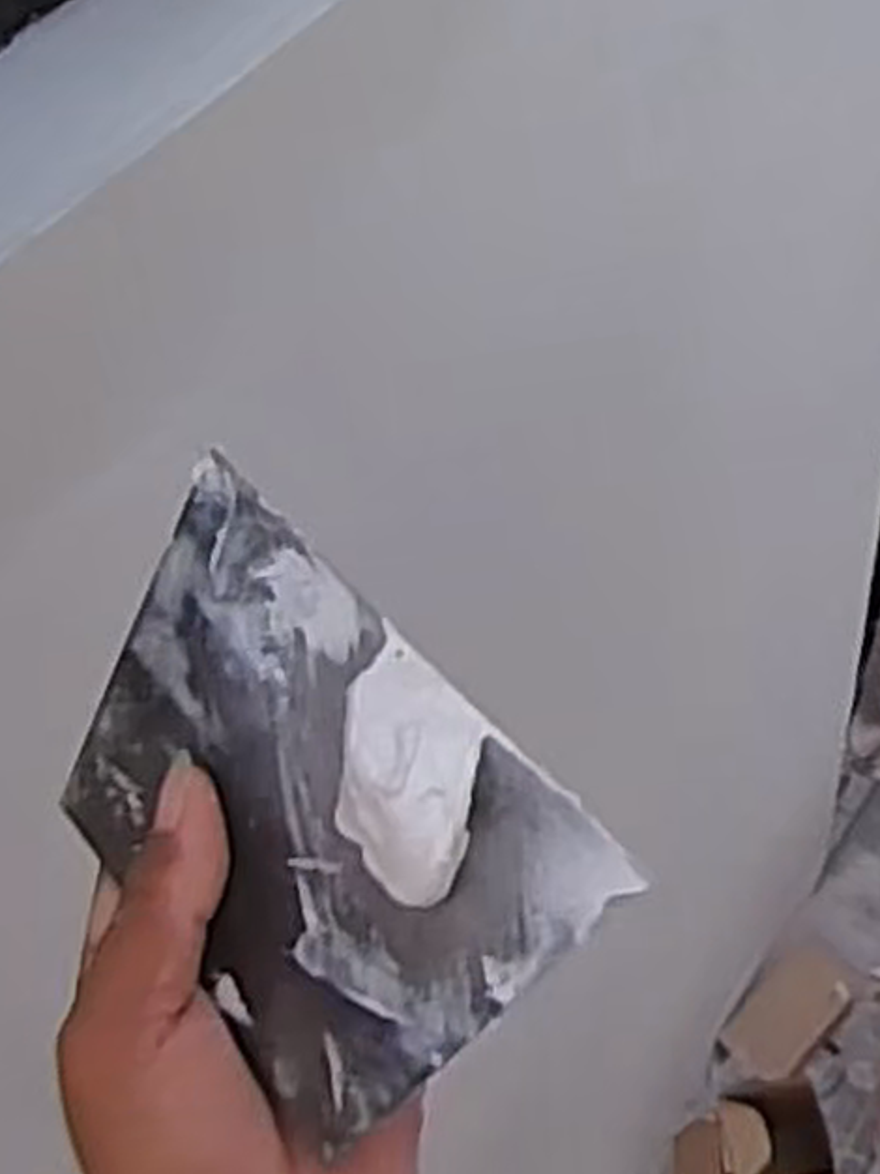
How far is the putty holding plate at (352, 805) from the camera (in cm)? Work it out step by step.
Endpoints: (190, 483), (598, 926)
Actual span ≈ 13.4 cm
Span in the image = √((598 - 190)² + (926 - 483)²) = 602 px
Focal length ≈ 1430 px
Distance from the camera = focal length × actual span / span in the image = 1430 × 13.4 / 602 = 31.8 cm
